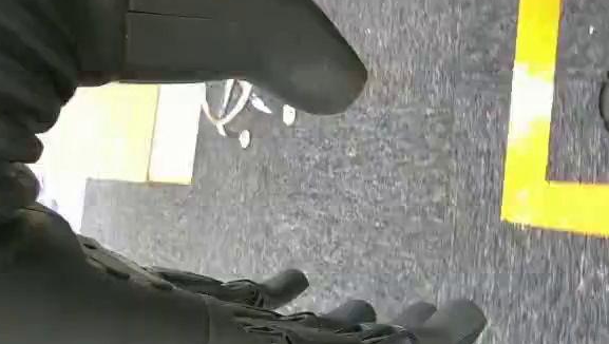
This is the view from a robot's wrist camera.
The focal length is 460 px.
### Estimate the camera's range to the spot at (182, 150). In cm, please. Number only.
136.9

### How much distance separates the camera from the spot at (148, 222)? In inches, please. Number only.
61.0

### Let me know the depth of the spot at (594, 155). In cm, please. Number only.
51.0

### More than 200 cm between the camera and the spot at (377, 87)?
No.

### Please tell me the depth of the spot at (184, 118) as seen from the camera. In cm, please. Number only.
136.5

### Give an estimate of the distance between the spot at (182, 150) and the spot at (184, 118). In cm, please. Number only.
9.2

